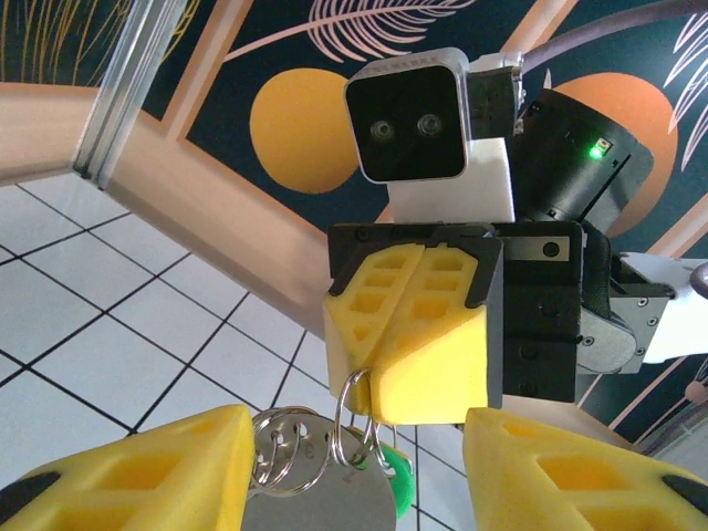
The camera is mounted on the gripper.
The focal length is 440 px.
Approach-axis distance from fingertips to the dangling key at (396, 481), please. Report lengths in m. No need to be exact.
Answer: 0.01 m
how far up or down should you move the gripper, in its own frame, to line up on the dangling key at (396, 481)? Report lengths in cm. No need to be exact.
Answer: 3 cm down
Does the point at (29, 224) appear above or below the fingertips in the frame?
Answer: above
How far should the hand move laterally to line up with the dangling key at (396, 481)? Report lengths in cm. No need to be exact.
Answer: 1 cm to the right
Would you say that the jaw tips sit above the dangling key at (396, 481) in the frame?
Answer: yes
